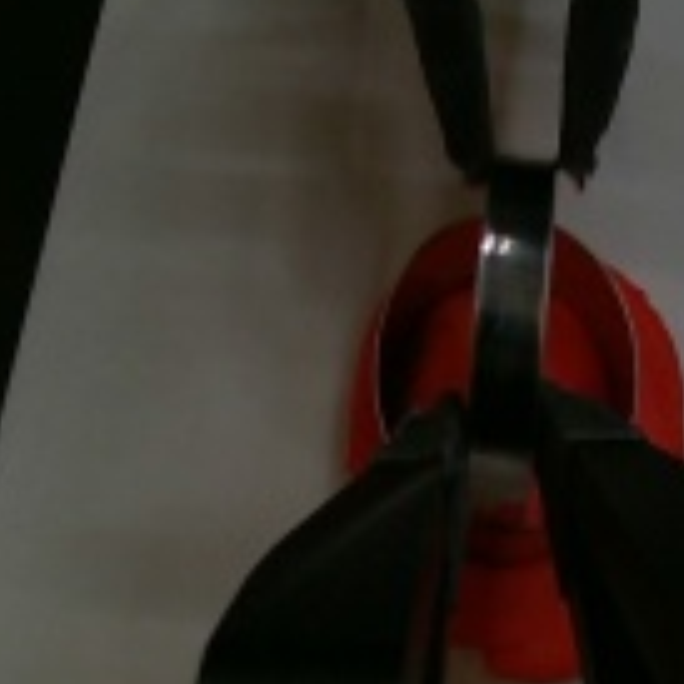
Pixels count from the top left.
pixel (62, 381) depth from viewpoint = 22.1 cm.
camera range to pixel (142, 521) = 20.6 cm.
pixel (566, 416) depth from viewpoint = 12.1 cm.
